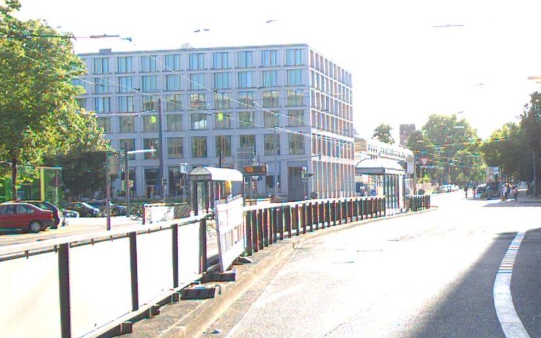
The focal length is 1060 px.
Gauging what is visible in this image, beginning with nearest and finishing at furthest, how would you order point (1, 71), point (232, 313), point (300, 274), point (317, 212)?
1. point (232, 313)
2. point (300, 274)
3. point (317, 212)
4. point (1, 71)

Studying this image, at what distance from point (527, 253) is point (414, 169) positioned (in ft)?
155

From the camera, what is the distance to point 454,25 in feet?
173

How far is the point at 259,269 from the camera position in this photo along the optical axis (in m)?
18.5

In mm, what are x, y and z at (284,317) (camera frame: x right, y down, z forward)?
(163, 1690, 12787)

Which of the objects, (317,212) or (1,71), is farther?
(1,71)

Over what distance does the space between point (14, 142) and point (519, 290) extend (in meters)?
42.4

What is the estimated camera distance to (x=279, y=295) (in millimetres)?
15284

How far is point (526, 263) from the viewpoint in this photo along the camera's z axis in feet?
65.8

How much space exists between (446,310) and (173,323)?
150 inches

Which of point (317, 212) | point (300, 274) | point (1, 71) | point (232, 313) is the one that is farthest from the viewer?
point (1, 71)

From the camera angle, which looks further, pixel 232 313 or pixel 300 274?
pixel 300 274

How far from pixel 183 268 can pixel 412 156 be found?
56.9m

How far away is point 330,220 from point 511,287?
84.5 feet

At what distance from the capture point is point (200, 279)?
1479 centimetres

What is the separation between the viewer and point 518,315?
1239 cm

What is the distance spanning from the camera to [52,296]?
8.14 m

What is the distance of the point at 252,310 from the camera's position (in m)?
13.6

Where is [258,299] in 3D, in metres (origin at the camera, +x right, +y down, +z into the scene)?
(-0.17, 1.71, 14.80)

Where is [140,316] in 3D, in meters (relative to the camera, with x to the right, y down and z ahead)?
(-1.37, 1.49, 11.56)

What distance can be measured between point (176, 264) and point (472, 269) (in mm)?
7083

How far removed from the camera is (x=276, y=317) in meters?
12.9
